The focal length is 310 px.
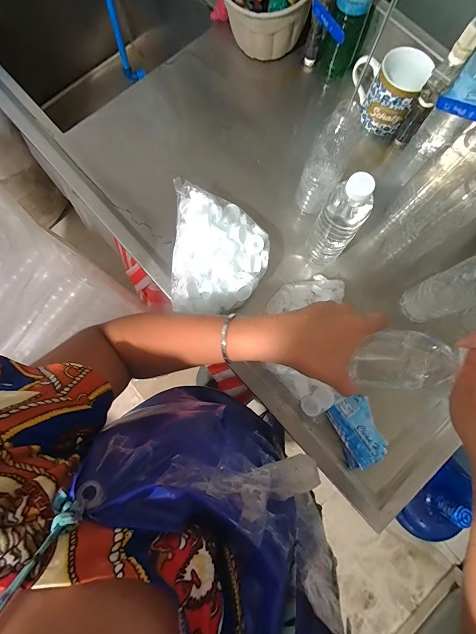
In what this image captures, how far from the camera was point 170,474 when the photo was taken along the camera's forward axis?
22.5 centimetres

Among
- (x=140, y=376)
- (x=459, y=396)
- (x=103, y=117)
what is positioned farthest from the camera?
(x=103, y=117)

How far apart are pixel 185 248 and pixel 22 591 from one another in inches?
16.91

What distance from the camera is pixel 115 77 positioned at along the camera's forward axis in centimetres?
109.8

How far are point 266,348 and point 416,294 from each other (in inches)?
12.60

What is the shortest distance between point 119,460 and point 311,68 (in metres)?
0.787

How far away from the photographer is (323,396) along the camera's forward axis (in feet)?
1.608

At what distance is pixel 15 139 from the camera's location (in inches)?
42.18

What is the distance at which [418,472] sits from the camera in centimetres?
48.6

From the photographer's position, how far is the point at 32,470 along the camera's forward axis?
19.4 centimetres

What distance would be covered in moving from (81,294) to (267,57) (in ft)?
1.989

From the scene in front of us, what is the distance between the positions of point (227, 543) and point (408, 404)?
39.6 centimetres

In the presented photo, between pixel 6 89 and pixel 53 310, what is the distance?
0.556 m

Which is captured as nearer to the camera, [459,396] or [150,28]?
[459,396]

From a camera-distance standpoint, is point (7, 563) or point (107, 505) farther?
point (107, 505)

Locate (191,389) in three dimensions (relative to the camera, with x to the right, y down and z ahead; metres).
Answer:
(-0.099, 0.155, 0.652)

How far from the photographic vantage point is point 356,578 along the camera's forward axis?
1249 mm

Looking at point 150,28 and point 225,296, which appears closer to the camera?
point 225,296

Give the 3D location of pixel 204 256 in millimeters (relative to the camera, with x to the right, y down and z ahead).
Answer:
(-55, -99, 504)

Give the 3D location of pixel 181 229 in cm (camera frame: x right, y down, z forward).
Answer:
(-9.4, -14.5, 50.9)

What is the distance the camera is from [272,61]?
64.5cm

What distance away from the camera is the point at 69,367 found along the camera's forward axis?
27.3 cm

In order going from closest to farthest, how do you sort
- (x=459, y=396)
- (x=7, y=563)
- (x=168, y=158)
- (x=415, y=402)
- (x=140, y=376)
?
(x=7, y=563)
(x=459, y=396)
(x=140, y=376)
(x=415, y=402)
(x=168, y=158)
